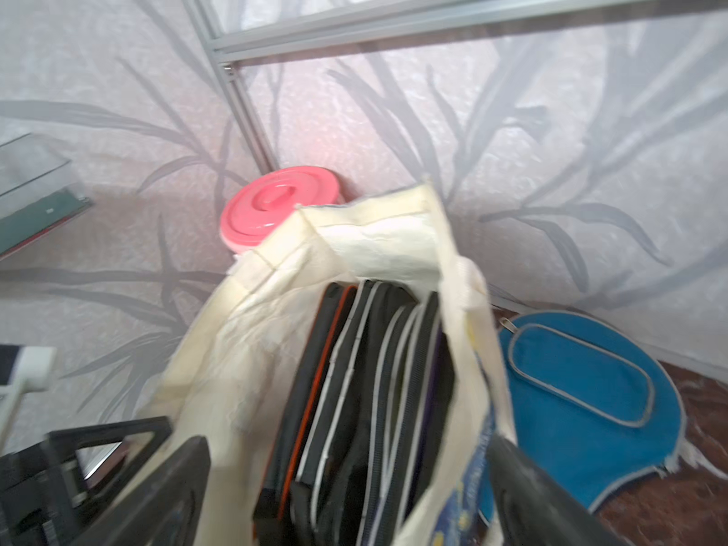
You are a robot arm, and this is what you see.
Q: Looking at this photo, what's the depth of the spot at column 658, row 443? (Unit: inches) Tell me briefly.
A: Roughly 13.1 inches.
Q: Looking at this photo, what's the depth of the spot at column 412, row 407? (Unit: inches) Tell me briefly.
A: Roughly 10.1 inches.
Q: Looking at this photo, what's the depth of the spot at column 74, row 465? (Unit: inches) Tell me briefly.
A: Roughly 8.5 inches.
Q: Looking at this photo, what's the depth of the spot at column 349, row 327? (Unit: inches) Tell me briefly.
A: Roughly 13.3 inches.
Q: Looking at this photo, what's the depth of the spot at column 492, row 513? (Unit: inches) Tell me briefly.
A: Roughly 12.8 inches.
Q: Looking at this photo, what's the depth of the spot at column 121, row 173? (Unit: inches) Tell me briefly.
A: Roughly 18.5 inches.
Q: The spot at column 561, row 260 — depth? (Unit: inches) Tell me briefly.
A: That's 17.5 inches.
